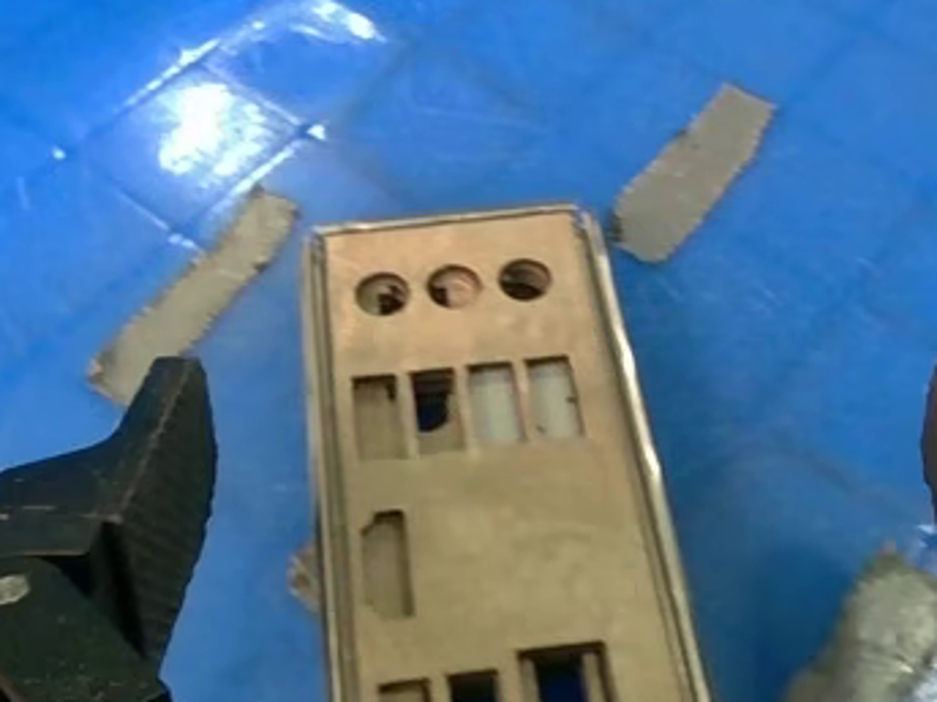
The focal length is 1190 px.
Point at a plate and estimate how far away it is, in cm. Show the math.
Location: (502, 556)
Endpoints: (325, 572), (674, 533)
Size in the image = √((674 − 325)² + (572 − 533)²) = 351 px
Real size ≈ 4.5 cm
Distance from the camera = focal length × real size ÷ size in the image = 1190 × 4.5 ÷ 351 = 15.3 cm
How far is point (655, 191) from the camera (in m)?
0.21
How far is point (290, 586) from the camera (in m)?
0.17
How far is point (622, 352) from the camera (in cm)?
16.8
